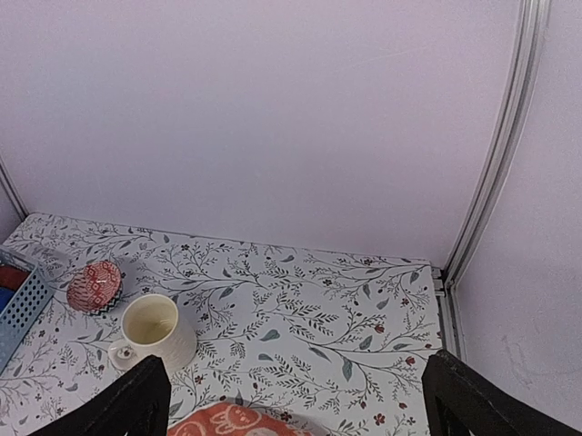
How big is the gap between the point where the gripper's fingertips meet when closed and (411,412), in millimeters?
374

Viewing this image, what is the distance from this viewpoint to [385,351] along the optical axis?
0.43 m

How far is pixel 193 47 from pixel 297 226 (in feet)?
1.18

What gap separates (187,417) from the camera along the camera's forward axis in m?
0.34

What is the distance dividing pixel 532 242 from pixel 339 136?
31.3 centimetres

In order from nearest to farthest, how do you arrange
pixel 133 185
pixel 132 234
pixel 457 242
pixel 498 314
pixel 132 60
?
pixel 498 314 < pixel 132 60 < pixel 457 242 < pixel 133 185 < pixel 132 234

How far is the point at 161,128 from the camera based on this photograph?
0.49m

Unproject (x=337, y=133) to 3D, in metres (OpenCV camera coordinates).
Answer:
(0.067, -0.122, 0.447)

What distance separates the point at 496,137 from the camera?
386 mm

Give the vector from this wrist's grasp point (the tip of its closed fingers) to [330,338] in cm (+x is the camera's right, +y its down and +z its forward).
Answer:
(5.8, 13.7, 36.0)

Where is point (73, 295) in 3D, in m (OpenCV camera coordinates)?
(-0.401, 0.146, 0.457)

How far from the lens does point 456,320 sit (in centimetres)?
48.8

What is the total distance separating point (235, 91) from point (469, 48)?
340mm

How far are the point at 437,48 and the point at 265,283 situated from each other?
46.4 centimetres

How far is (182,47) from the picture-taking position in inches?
15.55

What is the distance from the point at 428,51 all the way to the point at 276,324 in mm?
462

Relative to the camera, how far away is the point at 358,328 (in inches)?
18.31

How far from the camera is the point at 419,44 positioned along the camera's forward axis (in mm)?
339

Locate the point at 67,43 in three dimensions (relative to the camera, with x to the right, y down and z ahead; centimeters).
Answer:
(-40.9, -31.5, 39.9)

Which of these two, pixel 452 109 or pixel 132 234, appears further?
pixel 132 234

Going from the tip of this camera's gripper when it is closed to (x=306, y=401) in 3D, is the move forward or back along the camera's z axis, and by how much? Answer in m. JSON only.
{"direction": "forward", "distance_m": 0.282}

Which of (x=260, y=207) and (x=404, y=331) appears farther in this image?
(x=260, y=207)

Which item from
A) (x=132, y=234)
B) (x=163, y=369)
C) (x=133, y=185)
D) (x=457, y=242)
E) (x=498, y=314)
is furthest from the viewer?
(x=132, y=234)

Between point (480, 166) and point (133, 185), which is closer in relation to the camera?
point (480, 166)

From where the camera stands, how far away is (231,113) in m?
0.46

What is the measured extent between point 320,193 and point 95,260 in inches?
19.86

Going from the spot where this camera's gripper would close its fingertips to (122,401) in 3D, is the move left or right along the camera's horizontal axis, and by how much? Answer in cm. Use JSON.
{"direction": "left", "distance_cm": 4.7}
